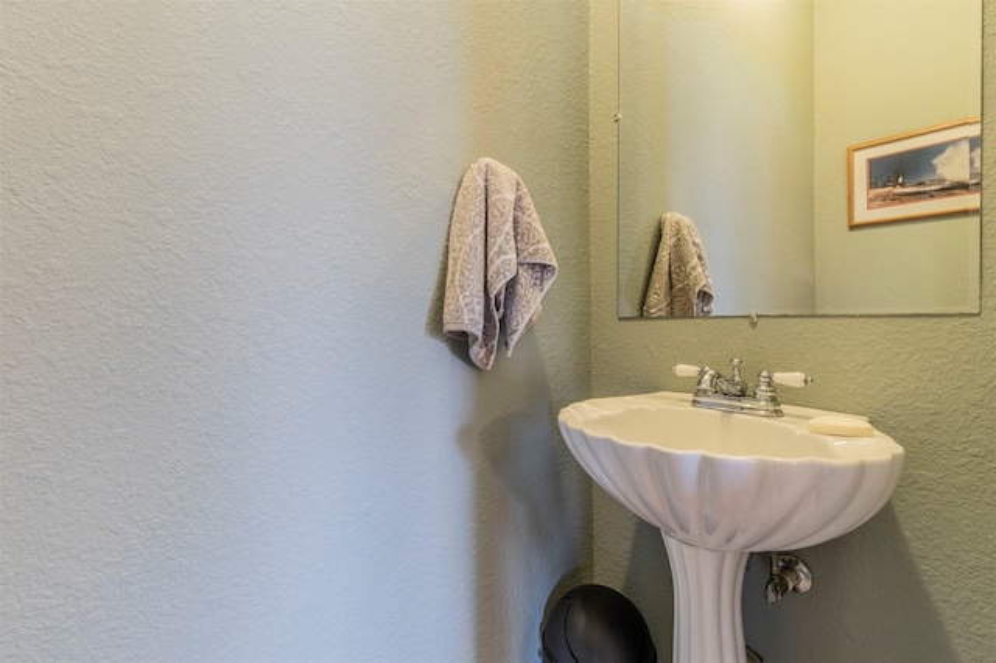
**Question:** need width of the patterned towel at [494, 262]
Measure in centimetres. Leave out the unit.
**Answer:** 20.7

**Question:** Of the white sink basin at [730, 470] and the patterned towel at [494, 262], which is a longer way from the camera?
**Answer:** patterned towel

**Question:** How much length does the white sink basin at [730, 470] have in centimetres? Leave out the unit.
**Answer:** 48.1

